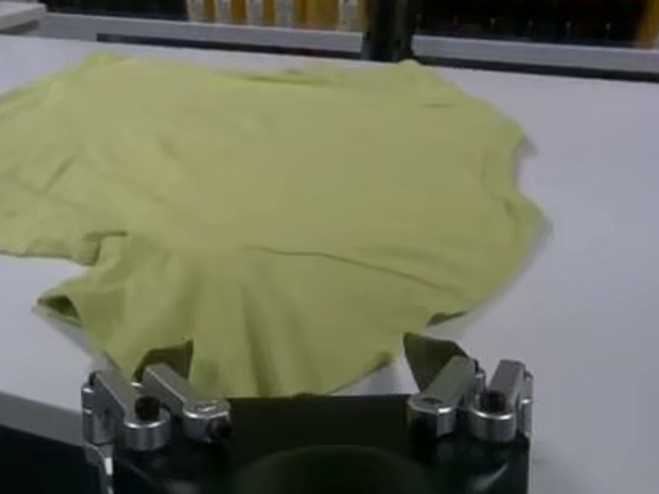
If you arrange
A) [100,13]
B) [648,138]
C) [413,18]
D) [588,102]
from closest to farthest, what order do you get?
1. [648,138]
2. [588,102]
3. [413,18]
4. [100,13]

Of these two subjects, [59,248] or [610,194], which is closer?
[59,248]

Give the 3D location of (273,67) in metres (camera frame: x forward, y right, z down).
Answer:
(0.635, -0.069, -0.219)

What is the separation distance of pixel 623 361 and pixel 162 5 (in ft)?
4.105

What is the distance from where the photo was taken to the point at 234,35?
1172mm

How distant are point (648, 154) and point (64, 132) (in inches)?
19.97

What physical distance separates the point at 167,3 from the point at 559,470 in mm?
1280

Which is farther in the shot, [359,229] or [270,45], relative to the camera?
[270,45]

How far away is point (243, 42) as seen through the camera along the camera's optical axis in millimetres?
1181

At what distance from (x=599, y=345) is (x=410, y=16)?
3.063ft

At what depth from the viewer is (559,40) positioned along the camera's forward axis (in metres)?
1.065

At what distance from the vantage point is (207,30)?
3.869 feet

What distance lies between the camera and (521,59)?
3.538 ft

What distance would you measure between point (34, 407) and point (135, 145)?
0.885ft

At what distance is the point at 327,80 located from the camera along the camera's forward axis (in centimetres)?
59.8

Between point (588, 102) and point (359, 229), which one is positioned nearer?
point (359, 229)

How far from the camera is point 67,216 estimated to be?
33.7 centimetres

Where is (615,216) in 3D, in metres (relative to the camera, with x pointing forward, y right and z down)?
(0.375, 0.195, -0.021)

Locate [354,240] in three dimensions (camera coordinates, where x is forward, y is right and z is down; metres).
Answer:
(0.329, 0.015, -0.004)

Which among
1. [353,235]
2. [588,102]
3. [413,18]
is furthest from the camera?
[413,18]

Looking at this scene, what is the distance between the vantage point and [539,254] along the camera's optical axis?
333 mm

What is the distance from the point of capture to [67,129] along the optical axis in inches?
18.02

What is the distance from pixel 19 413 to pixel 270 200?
20.4 centimetres
